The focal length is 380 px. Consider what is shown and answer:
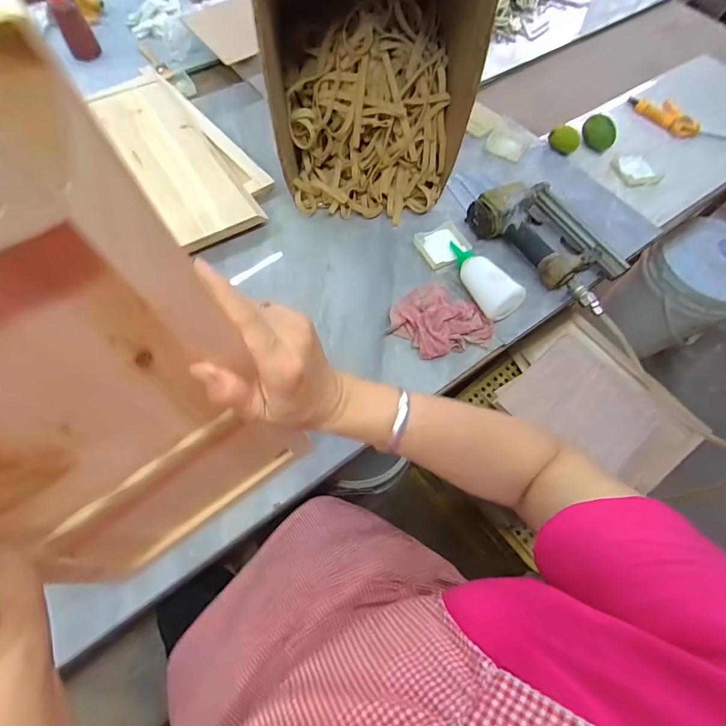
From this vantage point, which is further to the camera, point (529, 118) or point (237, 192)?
point (529, 118)

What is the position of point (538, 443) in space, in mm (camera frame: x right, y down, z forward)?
(148, 67, 322)

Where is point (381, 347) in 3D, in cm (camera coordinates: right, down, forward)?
(2.7, -2.4, 57.2)

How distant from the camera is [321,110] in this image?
0.607m

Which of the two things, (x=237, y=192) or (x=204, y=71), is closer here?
(x=237, y=192)

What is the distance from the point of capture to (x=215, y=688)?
1.529 ft

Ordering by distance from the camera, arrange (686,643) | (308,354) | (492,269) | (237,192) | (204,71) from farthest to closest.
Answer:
1. (204,71)
2. (237,192)
3. (492,269)
4. (308,354)
5. (686,643)

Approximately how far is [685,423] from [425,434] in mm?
1008

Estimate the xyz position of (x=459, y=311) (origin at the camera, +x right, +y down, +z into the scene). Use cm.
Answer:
(14.3, -7.6, 56.7)

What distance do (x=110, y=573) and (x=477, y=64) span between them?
28.58 inches

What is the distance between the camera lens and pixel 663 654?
16.7cm

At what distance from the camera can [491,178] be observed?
2.344 feet

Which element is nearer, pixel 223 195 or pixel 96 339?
pixel 96 339

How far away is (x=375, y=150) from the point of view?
62.6cm

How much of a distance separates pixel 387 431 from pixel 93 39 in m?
1.074

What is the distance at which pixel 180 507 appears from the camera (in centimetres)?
41.1

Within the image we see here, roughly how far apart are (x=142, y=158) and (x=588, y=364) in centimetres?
81.0

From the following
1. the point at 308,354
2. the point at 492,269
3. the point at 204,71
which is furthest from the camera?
the point at 204,71

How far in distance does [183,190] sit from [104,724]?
119.5 cm

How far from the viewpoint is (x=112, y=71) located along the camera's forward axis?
2.697ft

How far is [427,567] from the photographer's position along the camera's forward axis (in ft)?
1.665

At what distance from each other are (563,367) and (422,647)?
457 mm

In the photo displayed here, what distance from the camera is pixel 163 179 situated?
656 mm
